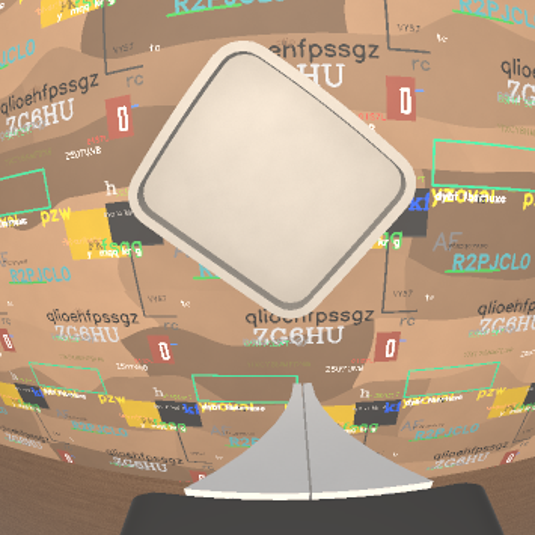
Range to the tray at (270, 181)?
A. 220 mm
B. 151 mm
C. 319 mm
A

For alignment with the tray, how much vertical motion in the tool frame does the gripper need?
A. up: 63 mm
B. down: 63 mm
A

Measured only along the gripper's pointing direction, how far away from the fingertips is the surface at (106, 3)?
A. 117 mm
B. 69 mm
A

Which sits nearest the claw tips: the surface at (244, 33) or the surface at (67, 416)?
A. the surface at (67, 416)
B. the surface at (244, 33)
B

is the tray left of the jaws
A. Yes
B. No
A

